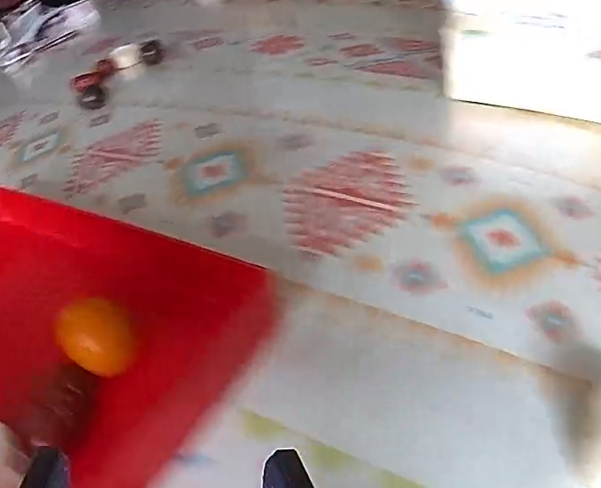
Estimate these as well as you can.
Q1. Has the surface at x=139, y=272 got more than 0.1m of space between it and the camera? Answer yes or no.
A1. Yes.

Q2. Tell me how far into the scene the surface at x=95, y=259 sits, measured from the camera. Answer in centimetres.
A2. It's about 29.0cm away.

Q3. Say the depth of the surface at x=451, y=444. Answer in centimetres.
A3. 19.4cm or so.

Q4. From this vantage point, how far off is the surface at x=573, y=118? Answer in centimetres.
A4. Roughly 35.5cm from the viewpoint.

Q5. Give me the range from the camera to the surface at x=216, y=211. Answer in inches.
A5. Close to 12.4in.

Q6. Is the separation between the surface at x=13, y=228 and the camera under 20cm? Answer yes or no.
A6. No.

